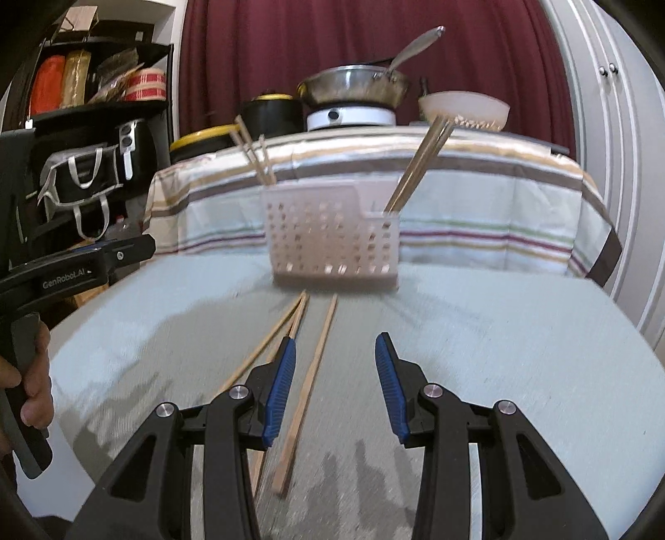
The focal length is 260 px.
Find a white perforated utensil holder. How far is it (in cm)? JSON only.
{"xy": [328, 229], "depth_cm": 31.6}
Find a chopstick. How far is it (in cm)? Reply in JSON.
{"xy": [280, 480], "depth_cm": 12.6}
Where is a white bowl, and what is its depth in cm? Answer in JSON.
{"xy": [469, 109], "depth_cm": 40.5}
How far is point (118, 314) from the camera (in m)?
0.320
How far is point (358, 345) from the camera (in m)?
0.249
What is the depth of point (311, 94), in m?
0.555
